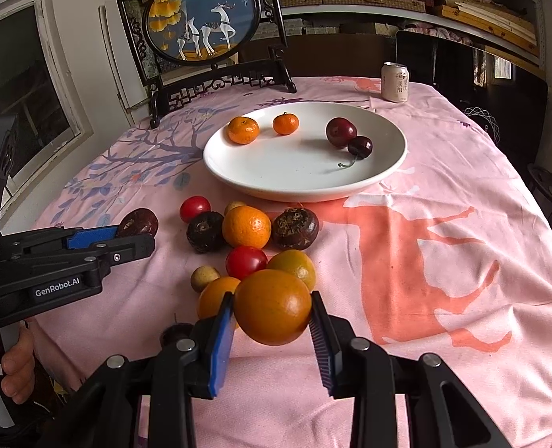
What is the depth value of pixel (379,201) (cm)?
Approx. 22.9 centimeters.
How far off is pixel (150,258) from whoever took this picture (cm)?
Approx. 22.1 centimeters.
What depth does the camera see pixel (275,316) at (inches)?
Approx. 3.8 inches.
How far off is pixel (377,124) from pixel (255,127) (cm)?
Approx. 17.4 centimeters.
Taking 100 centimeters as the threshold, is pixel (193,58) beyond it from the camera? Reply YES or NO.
NO.
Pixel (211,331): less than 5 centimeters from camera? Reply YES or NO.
NO.
